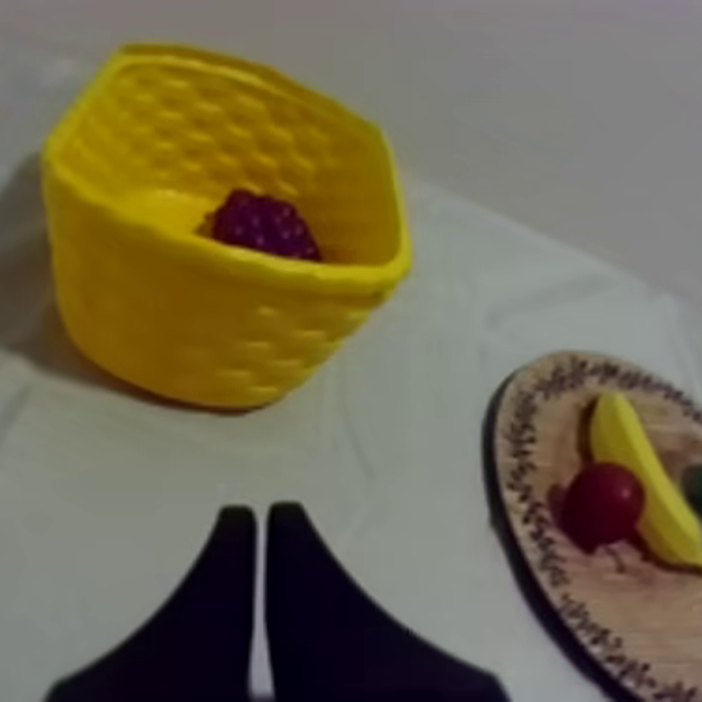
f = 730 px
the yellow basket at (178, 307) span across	17.2cm
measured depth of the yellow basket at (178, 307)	32.8cm
